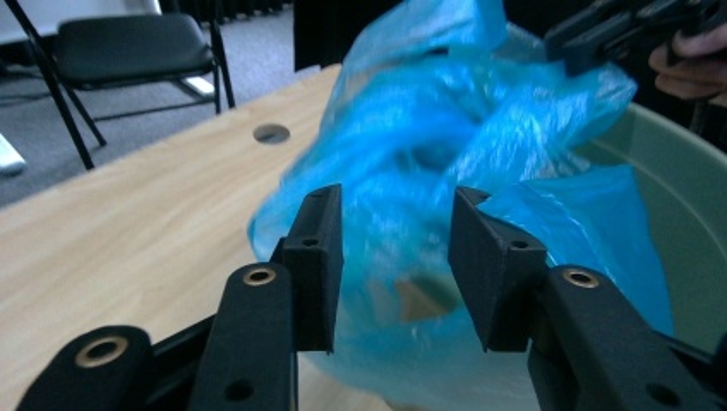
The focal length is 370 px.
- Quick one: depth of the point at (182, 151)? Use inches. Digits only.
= 18.3
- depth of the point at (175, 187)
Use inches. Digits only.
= 16.5
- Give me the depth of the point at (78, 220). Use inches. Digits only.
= 14.6
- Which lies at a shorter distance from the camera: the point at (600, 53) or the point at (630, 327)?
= point at (630, 327)
